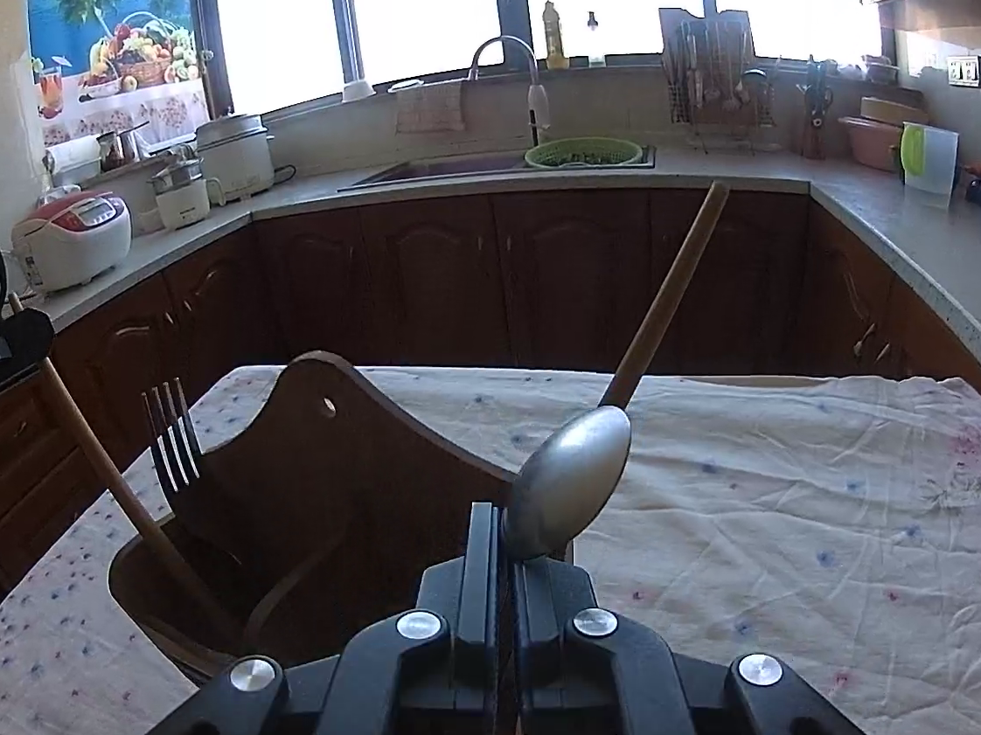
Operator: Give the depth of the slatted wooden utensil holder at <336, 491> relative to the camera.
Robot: 16.2 cm.
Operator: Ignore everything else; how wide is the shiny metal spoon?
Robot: 1.8 cm.
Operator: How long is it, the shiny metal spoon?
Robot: 3.7 cm.
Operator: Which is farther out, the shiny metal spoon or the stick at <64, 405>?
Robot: The stick.
